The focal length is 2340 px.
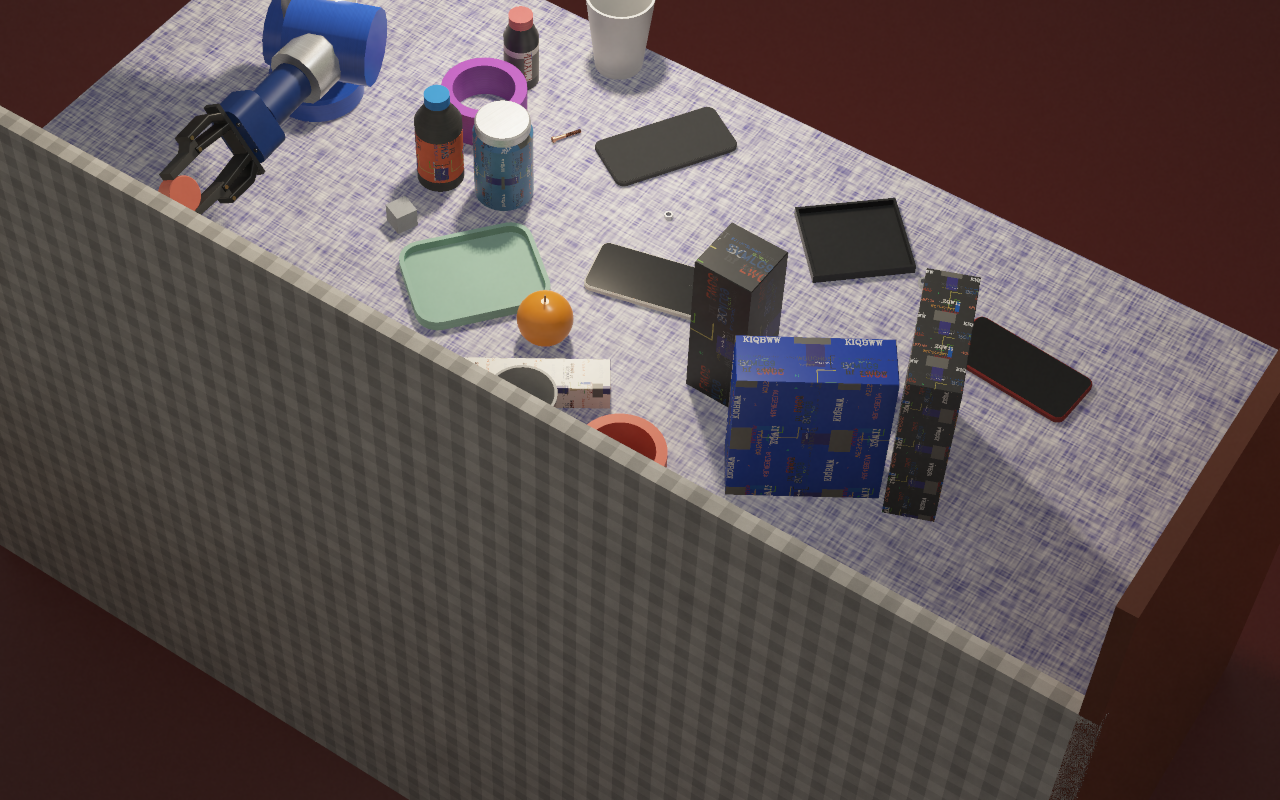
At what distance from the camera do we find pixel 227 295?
7.709 ft

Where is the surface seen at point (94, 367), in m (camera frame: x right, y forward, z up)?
(-0.615, 2.643, 0.037)

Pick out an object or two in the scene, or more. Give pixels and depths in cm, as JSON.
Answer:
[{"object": "box", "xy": [732, 305], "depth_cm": 246.2}, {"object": "phone", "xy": [665, 146], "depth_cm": 282.7}]

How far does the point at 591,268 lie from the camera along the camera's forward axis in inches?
106.44

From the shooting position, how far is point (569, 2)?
3.899m

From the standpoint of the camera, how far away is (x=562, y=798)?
2.708 m

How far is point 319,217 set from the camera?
9.026 ft

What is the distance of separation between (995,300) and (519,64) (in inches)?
25.50

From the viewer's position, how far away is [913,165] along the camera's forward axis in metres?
3.691

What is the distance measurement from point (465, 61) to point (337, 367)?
2.158 feet

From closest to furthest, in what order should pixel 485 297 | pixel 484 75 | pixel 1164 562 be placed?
pixel 1164 562
pixel 485 297
pixel 484 75

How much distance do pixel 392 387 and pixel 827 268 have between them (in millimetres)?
649

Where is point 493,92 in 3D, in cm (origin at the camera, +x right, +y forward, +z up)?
(-18.0, 288.1, 37.8)

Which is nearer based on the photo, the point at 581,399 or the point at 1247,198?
the point at 581,399

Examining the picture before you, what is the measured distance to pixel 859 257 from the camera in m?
2.733

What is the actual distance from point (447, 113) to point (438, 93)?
2.6cm

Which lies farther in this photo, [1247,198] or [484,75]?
[1247,198]

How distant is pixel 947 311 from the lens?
2.398m
